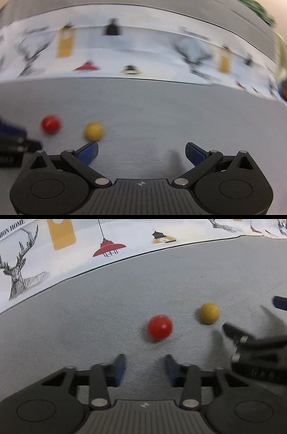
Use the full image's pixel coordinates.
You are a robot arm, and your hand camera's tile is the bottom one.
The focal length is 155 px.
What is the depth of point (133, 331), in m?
0.200
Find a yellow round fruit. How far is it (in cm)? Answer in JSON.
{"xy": [210, 313], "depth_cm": 19.1}
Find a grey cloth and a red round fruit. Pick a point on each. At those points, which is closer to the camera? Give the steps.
Grey cloth: at (67, 327), depth ≈ 20.8 cm
Red round fruit: at (160, 327), depth ≈ 17.6 cm
Depths: 17.6 < 20.8
Answer: red round fruit
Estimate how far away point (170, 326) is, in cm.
18.0
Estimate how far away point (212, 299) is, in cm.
22.8
